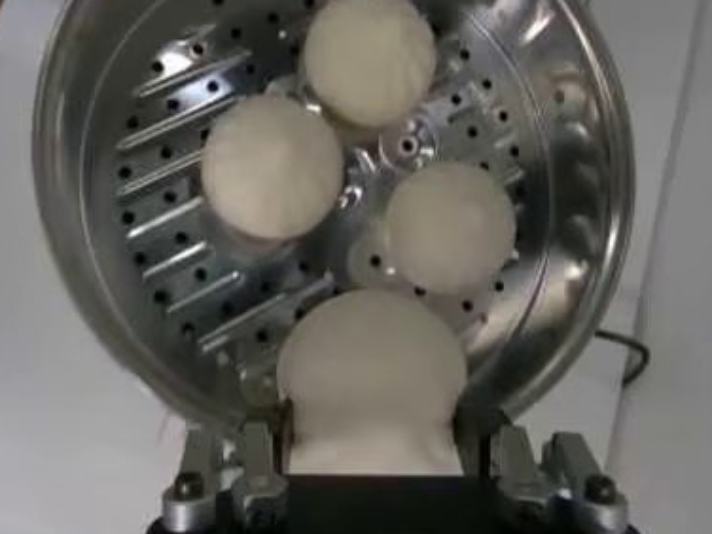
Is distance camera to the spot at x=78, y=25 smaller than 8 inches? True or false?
False.
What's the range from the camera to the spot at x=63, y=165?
26.5 centimetres.
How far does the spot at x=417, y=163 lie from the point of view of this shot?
37.6 centimetres.
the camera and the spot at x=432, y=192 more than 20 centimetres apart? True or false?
True.
